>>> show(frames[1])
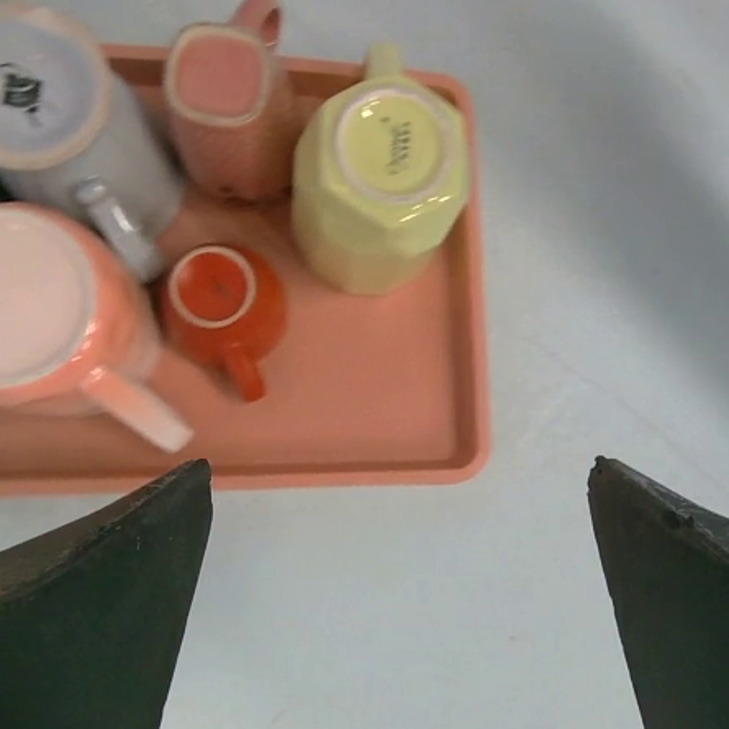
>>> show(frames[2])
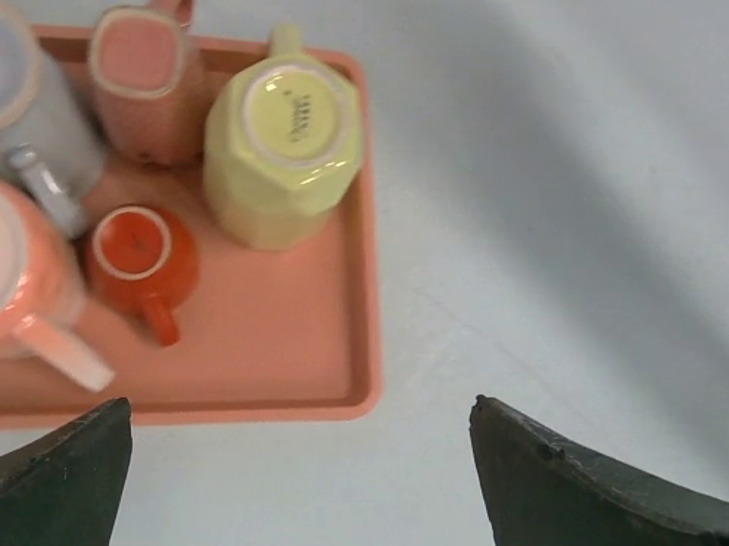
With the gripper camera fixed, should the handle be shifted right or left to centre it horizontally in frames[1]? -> right
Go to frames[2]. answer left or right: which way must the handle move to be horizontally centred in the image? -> right
